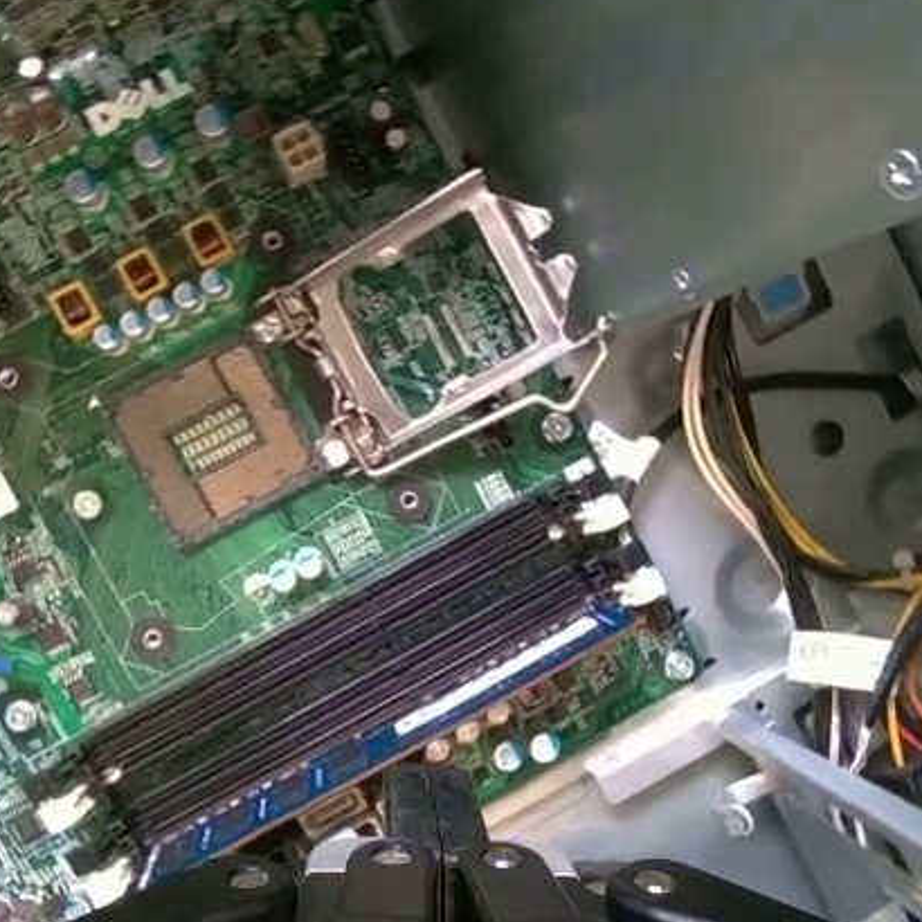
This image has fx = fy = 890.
Prompt: I'm wondering whether the open processor socket is less wide than 2.2 inches.
Response: Yes.

